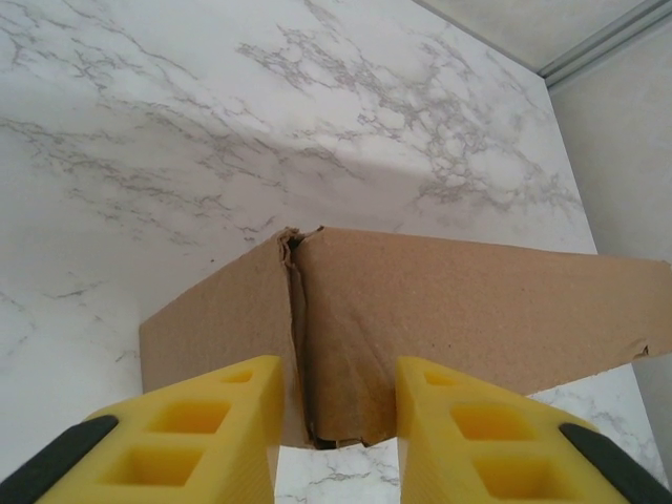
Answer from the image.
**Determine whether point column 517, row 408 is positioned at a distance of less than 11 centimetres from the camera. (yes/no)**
Yes.

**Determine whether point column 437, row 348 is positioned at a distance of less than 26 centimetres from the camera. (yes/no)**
Yes.

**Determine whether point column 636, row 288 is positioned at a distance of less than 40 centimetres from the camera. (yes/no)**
Yes.

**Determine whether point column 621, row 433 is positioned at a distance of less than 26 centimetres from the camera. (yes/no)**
No.

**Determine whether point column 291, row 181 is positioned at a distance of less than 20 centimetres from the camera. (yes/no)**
No.

